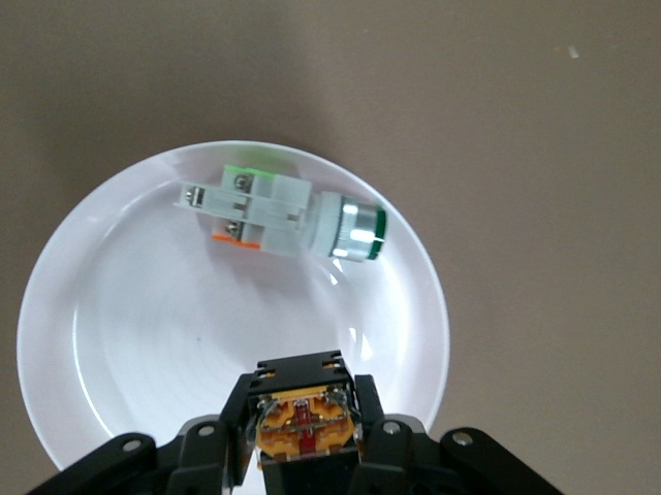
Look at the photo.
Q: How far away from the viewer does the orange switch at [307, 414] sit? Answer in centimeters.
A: Around 13.1 centimeters.
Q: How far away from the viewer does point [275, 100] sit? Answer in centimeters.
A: Around 18.1 centimeters.
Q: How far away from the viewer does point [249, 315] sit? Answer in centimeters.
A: Around 18.6 centimeters.
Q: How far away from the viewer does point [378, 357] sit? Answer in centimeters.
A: Around 19.2 centimeters.
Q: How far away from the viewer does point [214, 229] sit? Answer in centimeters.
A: Around 15.5 centimeters.
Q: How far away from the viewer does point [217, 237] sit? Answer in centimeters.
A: Around 15.6 centimeters.
